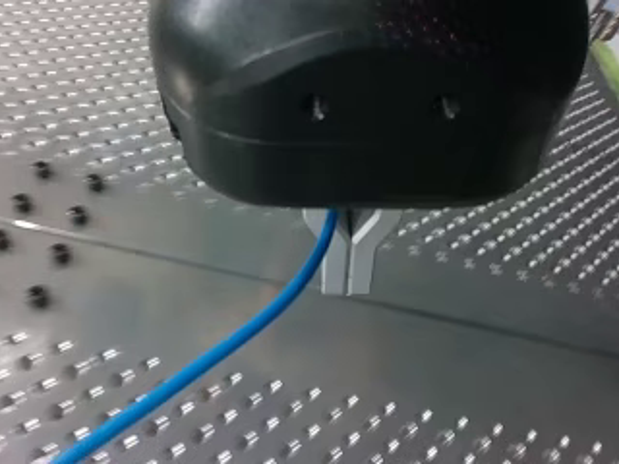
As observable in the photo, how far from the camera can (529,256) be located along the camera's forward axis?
426 millimetres

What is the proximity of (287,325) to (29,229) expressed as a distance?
0.146 m

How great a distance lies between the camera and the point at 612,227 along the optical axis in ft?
1.605

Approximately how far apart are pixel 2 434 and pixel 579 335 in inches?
12.97

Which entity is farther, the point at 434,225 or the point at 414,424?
the point at 434,225

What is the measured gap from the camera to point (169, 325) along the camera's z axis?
292mm

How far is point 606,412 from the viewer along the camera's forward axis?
335 mm

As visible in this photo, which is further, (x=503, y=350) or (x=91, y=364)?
(x=503, y=350)

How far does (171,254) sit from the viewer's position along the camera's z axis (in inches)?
12.90

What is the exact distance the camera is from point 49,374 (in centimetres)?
25.6

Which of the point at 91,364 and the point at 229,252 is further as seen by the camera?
the point at 229,252

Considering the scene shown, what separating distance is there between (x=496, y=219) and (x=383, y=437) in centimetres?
22.5

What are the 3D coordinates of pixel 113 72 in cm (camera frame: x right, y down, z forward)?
(-14.7, -11.9, 44.3)

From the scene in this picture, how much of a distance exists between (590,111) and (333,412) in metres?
0.529

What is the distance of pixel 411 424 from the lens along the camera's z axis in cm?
29.1

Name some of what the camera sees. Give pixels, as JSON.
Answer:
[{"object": "thin blue cable", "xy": [258, 329]}]

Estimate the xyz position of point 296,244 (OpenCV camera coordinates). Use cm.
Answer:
(-0.8, 0.8, 36.3)

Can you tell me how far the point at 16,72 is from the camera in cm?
40.8
